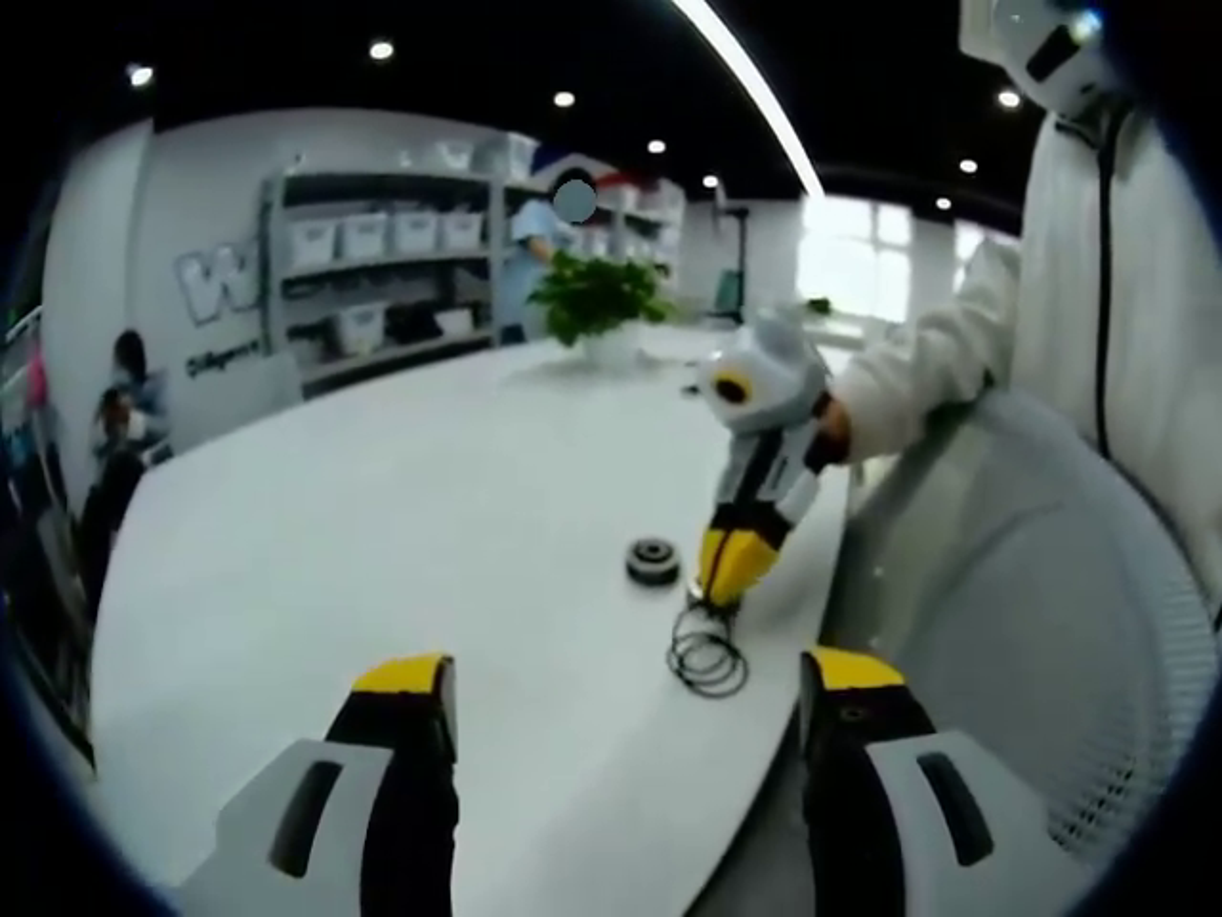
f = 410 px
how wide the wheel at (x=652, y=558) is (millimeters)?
about 40 mm
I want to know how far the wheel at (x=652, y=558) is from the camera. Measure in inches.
about 11.8 in
